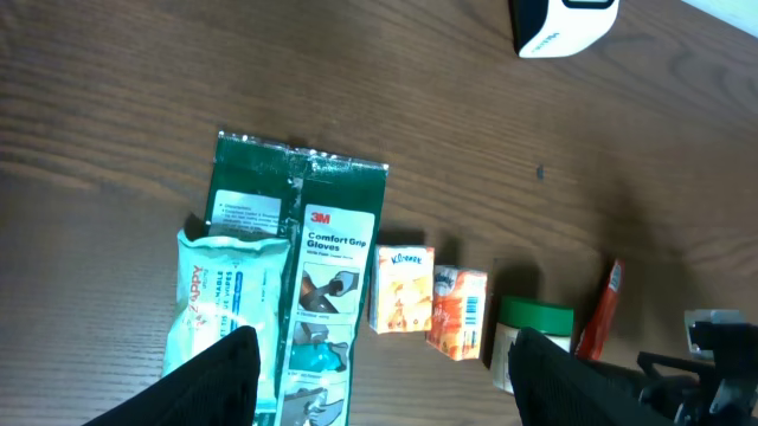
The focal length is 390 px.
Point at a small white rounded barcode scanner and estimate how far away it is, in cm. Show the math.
Location: (559, 25)
Edges: (513, 28), (609, 28)
Apparent size = 609 - 513 = 96 px
Actual size ≈ 9.2 cm
Depth = focal length × actual size / apparent size = 390 × 9.2 / 96 = 37.4 cm
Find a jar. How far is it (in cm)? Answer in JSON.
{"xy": [525, 312], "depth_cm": 34.6}
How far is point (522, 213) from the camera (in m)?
0.409
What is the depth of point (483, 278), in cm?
32.8
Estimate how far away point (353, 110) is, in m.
0.345
